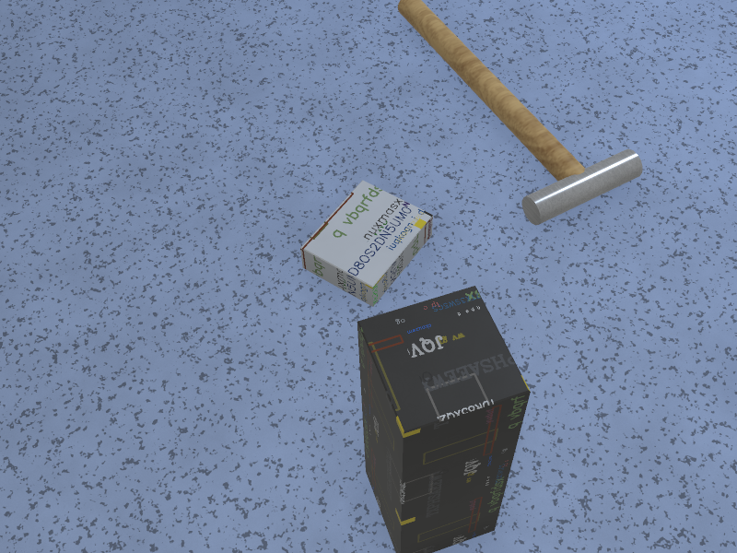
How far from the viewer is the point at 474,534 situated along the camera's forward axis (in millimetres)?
603

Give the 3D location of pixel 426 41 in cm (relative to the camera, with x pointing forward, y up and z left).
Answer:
(90.3, 23.9, -5.9)

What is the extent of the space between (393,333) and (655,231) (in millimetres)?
378

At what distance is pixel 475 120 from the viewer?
2.781 ft

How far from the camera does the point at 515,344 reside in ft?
2.30

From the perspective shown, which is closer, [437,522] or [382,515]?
[437,522]

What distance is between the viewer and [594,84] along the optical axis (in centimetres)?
87.4

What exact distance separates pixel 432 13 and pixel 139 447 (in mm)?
522

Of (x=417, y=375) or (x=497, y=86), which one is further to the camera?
(x=497, y=86)

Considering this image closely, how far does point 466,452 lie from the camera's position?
1.597ft

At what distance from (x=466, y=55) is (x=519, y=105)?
0.273 ft

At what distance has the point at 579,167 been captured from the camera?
775 mm

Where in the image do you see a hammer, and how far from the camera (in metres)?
[525,126], 0.808 metres

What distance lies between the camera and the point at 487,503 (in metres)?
0.56

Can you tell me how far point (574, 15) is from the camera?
93.7 centimetres

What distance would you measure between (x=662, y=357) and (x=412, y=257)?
0.21 meters

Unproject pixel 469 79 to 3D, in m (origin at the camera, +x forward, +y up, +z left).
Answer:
(0.857, 0.189, -0.097)

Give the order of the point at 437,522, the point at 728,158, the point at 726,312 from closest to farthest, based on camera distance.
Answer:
the point at 437,522 → the point at 726,312 → the point at 728,158
